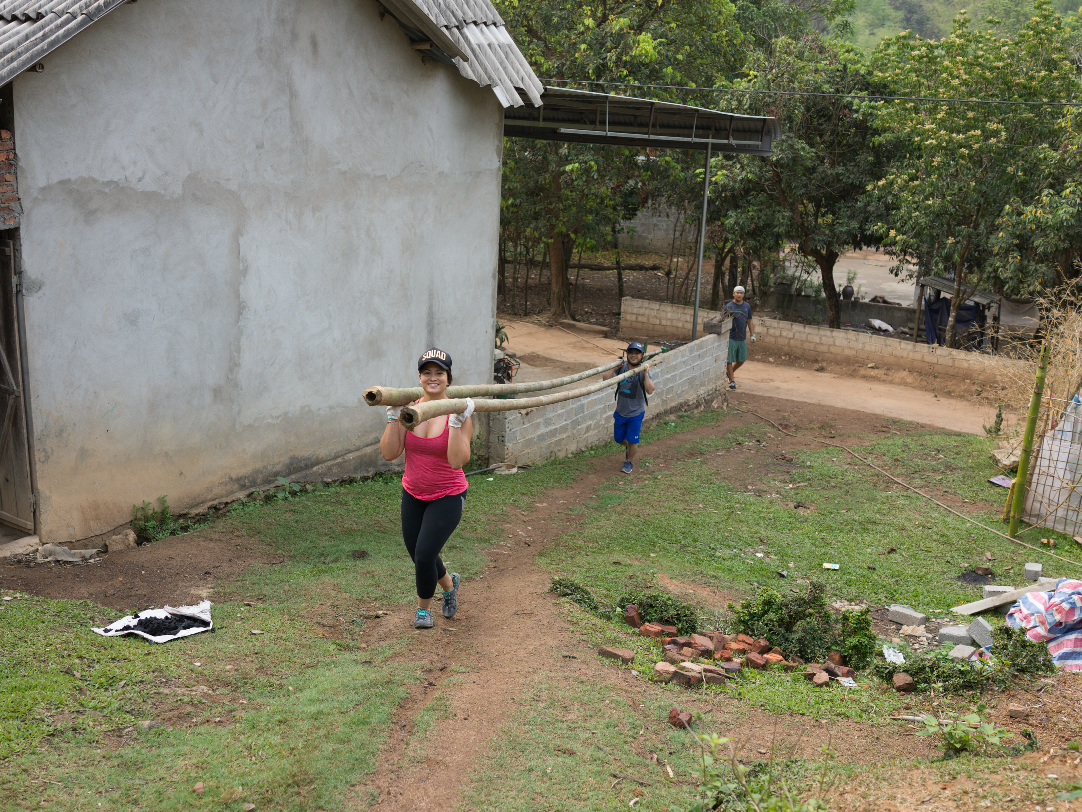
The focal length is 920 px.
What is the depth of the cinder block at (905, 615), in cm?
741.8
